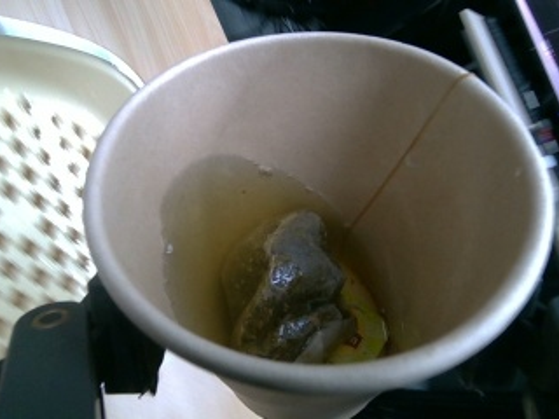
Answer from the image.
distance from camera to the paper cup at (313, 201)?
[A] 12.9 cm [B] 24.3 cm
-> [A] 12.9 cm
Looking at this photo, what's the depth of the point at (77, 32)?
[A] 58.6 cm [B] 8.7 cm [C] 31.0 cm [D] 16.4 cm
-> [C] 31.0 cm
Where along the depth axis is the point at (138, 121), counting from the camera?
[A] 7.6 cm [B] 30.7 cm [C] 15.2 cm
-> [A] 7.6 cm
In terms of distance from the camera, does the point at (213, 32) exceed the point at (495, 51)?
[A] No [B] Yes
-> [A] No
